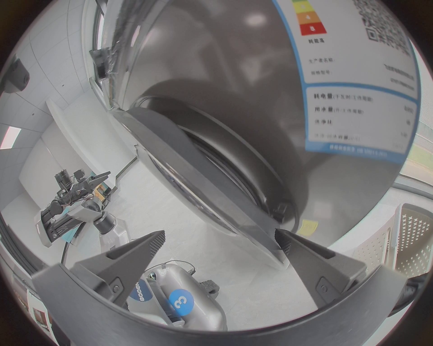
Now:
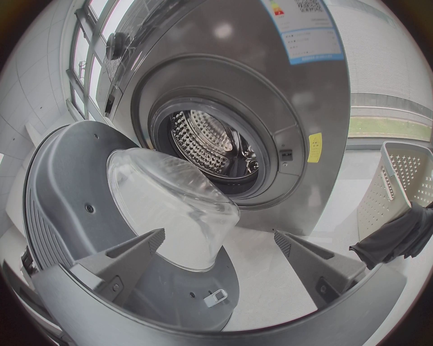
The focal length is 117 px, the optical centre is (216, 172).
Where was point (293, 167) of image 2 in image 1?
[283, 227]
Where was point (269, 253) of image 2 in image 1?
[255, 269]
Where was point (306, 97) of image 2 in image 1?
[312, 192]
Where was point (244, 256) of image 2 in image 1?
[232, 265]
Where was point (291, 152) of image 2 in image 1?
[281, 218]
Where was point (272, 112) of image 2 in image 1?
[265, 187]
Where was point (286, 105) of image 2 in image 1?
[282, 188]
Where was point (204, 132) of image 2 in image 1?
hidden
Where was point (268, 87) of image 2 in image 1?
[263, 165]
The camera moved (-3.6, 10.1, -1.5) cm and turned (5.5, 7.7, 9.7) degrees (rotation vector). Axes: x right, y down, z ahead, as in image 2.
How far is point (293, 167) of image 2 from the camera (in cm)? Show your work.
Match in image 1: (283, 227)
Lens distortion: too large to triangulate
Depth ≈ 19.0 cm
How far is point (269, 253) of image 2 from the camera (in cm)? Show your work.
Match in image 1: (255, 269)
Lens distortion: too large to triangulate
Depth ≈ 43.1 cm
